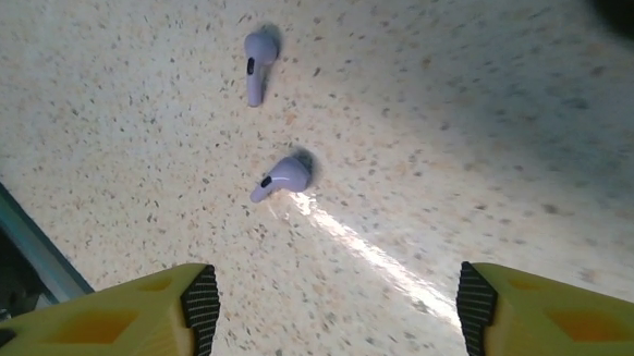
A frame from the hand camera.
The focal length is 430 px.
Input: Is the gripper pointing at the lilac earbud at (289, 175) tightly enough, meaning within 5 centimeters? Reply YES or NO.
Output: YES.
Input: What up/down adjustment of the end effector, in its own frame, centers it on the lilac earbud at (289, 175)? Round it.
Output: 3 centimeters down.
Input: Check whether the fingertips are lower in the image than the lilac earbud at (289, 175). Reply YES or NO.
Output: YES.
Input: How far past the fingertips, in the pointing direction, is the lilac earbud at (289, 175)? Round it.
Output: Approx. 8 centimeters.
